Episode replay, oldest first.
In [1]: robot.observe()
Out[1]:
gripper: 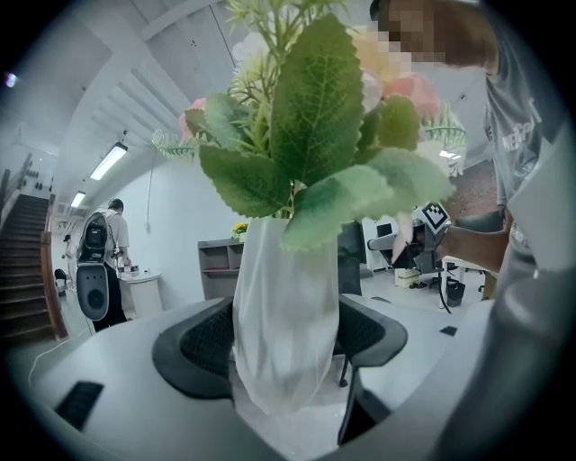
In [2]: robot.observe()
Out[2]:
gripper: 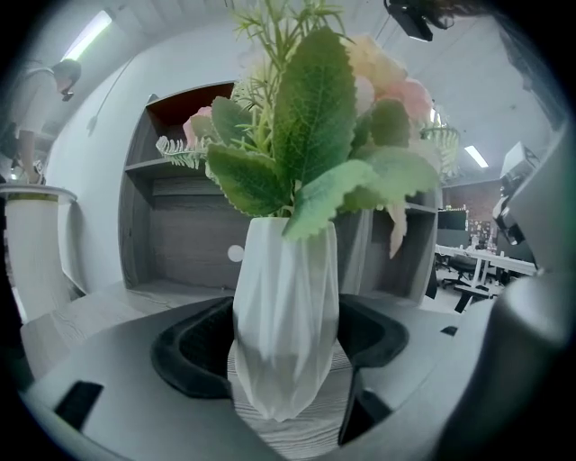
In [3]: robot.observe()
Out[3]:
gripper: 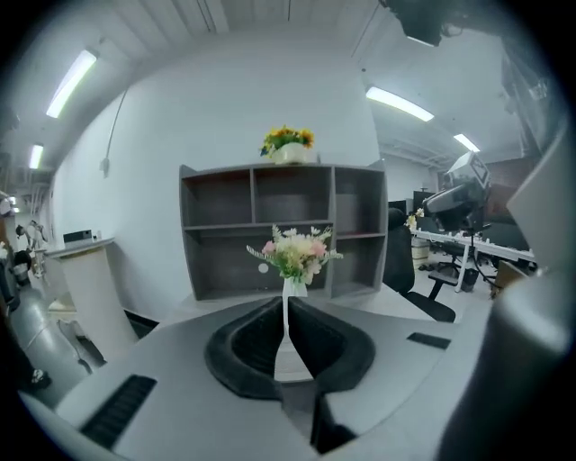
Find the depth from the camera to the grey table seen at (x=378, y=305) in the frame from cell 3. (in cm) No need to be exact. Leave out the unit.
45
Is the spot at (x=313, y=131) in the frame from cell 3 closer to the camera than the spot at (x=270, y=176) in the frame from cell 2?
No.
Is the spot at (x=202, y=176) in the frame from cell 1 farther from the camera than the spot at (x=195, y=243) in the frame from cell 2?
Yes.
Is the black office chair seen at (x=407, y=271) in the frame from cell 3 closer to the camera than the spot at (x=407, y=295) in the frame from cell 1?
Yes.
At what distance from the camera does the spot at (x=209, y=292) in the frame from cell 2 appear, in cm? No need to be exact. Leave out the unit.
33
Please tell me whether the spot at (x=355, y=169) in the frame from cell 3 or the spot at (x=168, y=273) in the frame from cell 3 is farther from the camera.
spot at (x=168, y=273) in the frame from cell 3
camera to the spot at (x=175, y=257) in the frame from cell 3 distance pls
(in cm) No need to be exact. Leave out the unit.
62
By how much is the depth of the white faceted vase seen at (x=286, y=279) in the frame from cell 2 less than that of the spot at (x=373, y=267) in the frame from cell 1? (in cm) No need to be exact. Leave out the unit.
319
